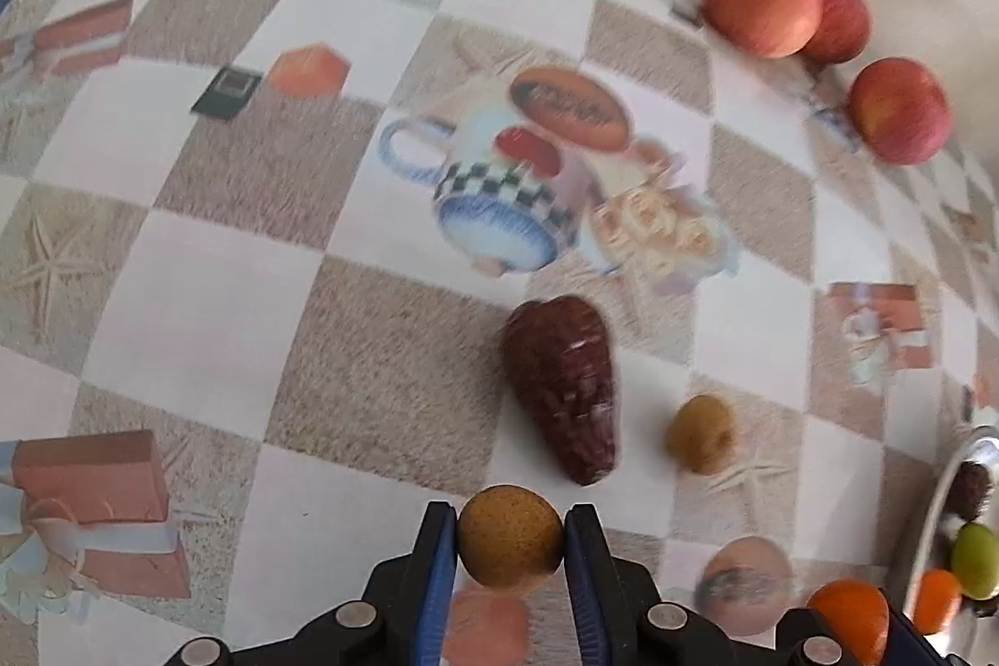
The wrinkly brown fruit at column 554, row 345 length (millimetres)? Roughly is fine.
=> 52 millimeters
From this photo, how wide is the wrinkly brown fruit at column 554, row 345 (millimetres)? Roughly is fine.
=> 27 millimeters
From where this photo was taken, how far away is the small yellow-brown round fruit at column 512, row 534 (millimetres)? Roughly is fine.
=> 109 millimeters
